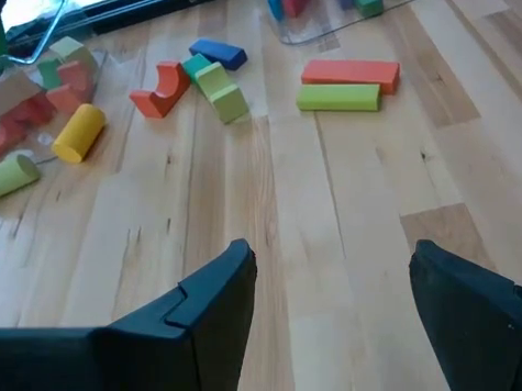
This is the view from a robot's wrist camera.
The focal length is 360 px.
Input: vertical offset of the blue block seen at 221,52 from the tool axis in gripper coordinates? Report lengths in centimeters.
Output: 7.2 up
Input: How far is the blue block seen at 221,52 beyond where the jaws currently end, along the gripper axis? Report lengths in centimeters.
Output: 33.8
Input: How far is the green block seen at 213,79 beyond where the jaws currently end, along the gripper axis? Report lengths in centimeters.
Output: 28.6
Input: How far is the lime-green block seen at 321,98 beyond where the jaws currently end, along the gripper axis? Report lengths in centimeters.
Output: 24.2
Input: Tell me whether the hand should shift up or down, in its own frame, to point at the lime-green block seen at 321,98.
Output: up
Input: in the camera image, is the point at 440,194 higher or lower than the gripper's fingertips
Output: higher
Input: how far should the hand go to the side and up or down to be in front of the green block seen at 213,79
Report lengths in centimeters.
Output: 9.9 left and 4.4 up
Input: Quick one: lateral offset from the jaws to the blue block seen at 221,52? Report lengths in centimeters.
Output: 10.0 left
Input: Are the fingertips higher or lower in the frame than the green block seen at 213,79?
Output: lower
